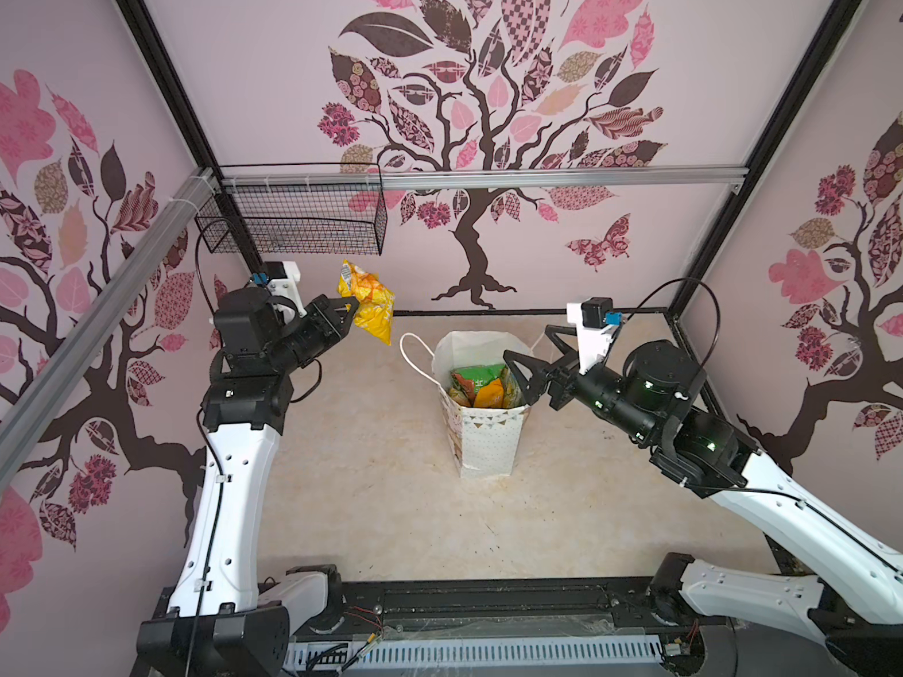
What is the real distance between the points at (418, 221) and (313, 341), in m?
0.58
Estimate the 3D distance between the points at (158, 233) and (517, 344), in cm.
68.8
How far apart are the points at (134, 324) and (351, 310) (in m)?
0.40
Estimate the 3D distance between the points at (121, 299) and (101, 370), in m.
0.12
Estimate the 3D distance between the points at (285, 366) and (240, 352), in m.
0.06
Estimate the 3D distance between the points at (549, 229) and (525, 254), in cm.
10.3
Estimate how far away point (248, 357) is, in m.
0.49
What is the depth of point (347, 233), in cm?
86.0
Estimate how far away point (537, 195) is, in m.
1.01
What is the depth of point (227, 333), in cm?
47.2
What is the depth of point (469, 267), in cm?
118.3
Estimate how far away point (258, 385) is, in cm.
47.8
